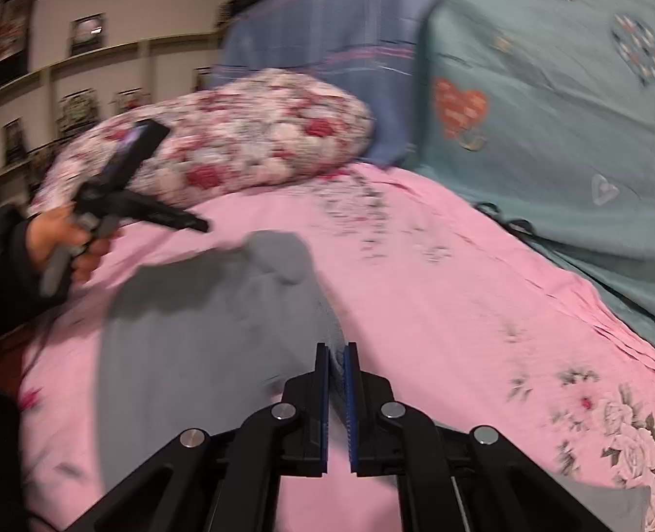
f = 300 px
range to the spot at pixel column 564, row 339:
29 cm
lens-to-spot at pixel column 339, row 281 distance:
38 cm
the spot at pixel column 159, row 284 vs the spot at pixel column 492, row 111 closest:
the spot at pixel column 159, row 284
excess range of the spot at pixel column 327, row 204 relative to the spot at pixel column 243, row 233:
9 cm
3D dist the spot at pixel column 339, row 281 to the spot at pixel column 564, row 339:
32 cm
